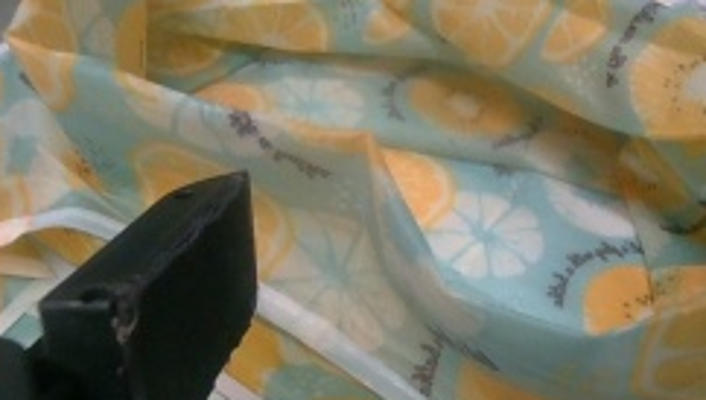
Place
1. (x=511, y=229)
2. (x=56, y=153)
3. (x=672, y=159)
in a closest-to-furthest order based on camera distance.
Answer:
(x=672, y=159) < (x=56, y=153) < (x=511, y=229)

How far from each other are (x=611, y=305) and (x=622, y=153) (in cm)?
6.3

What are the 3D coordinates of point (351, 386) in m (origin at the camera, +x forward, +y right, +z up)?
(0.163, 0.000, -0.047)

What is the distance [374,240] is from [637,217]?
12.9 cm

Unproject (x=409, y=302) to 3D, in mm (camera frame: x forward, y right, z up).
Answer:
(150, 14, -24)

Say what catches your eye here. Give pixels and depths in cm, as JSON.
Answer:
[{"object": "bag", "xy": [476, 182], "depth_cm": 24.0}]

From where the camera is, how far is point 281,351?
17.0 cm

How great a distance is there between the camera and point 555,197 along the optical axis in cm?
23.7

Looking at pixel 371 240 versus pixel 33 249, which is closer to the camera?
pixel 371 240

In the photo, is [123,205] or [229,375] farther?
[123,205]

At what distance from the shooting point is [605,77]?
195mm

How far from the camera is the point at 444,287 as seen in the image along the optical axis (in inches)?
4.58

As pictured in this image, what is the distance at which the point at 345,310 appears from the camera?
16.9 cm

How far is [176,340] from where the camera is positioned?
76 millimetres

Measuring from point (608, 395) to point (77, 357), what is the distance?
96mm

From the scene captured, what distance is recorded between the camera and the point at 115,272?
71 millimetres

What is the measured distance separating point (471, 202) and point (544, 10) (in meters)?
0.07

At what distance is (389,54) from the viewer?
0.27 meters
